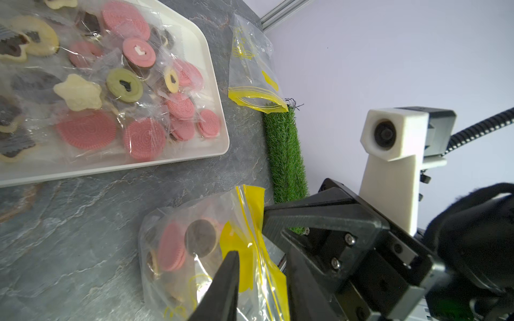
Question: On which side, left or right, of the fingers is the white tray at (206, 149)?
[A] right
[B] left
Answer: B

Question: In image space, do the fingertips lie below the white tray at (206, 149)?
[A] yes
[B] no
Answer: A

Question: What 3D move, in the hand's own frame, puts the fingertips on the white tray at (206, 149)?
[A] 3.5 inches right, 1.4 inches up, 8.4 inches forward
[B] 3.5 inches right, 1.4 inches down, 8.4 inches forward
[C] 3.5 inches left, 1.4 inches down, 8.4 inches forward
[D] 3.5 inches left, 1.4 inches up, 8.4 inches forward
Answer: C

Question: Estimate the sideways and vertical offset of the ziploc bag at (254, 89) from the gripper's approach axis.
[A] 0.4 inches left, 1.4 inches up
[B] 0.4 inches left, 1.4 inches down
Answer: A

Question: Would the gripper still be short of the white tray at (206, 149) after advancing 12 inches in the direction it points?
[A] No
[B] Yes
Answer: A

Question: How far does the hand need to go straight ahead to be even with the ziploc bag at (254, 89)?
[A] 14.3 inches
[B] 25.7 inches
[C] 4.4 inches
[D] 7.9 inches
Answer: A

